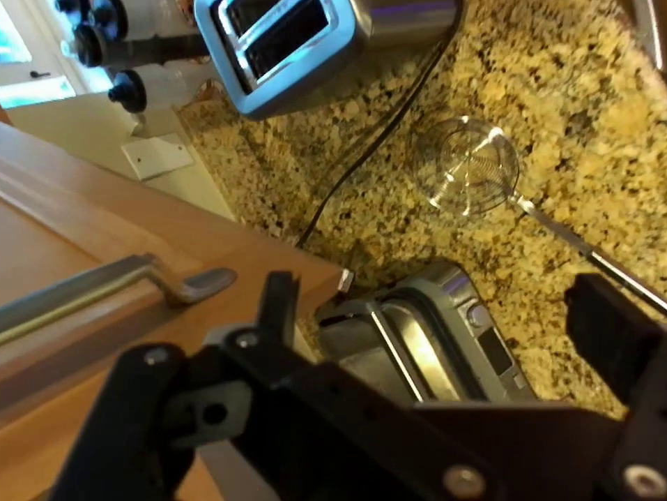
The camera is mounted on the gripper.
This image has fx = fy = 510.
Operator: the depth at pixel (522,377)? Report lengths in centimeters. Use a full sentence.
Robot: From the viewpoint of this photo, pixel (522,377) is 76.2 centimeters away.
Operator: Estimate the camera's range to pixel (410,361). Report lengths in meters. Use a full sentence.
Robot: Looking through the camera, pixel (410,361) is about 0.695 meters away.
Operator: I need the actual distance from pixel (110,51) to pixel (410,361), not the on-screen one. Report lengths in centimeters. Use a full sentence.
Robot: The distance separating pixel (110,51) and pixel (410,361) is roughly 66.3 centimeters.
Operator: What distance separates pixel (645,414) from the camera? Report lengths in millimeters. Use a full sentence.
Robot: Pixel (645,414) lies at roughly 85 millimeters from the camera.
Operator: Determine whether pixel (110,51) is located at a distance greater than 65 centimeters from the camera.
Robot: yes
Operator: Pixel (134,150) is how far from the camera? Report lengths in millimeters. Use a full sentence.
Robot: The z-distance from the camera to pixel (134,150) is 891 millimeters.
